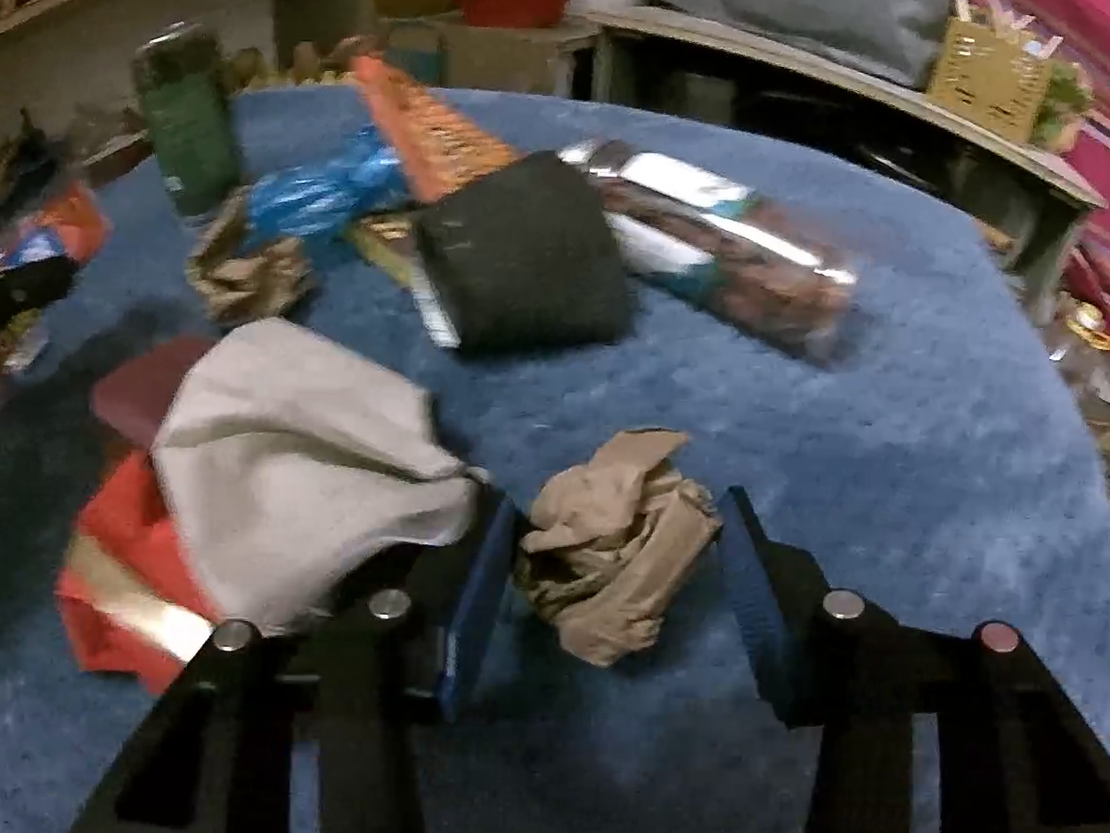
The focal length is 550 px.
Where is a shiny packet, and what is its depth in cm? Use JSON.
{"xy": [728, 245], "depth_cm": 22.5}
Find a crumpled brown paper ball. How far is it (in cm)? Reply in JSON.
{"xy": [612, 557], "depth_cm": 11.0}
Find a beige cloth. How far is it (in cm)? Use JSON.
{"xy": [300, 459], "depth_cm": 10.4}
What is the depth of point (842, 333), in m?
0.250
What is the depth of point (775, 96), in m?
0.786
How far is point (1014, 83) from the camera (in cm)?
51.3
